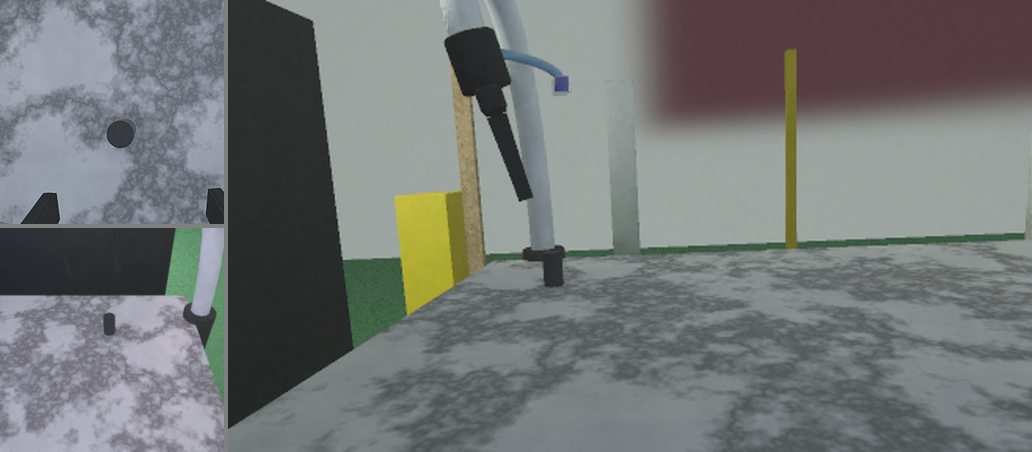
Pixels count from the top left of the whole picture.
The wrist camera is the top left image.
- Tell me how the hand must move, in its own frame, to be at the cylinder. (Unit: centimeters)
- Left by 1.2 cm; up by 1.1 cm; forward by 10.3 cm
